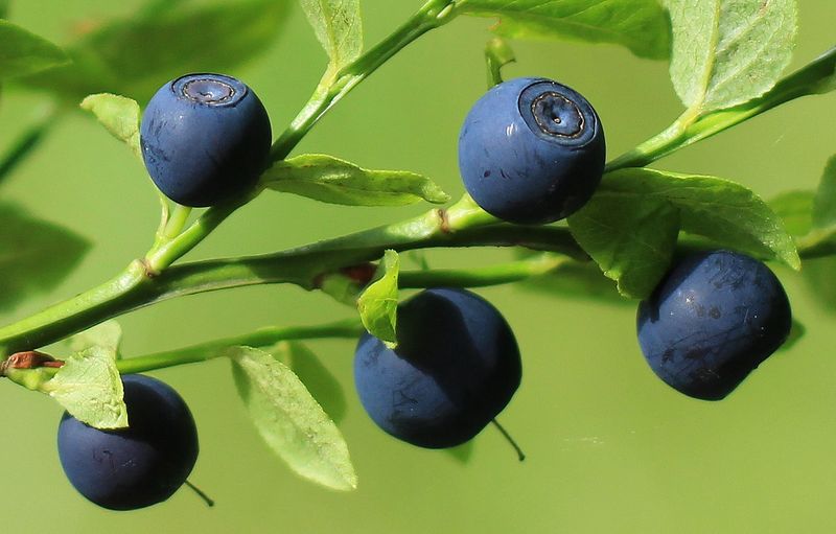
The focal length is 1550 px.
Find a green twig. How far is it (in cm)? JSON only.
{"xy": [235, 342], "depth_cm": 8.1}
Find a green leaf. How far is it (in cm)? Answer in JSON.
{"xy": [667, 210], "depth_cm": 7.4}
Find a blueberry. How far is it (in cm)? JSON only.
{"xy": [440, 370], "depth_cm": 7.7}
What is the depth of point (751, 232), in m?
0.075
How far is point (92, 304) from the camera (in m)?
0.076
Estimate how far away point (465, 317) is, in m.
0.077
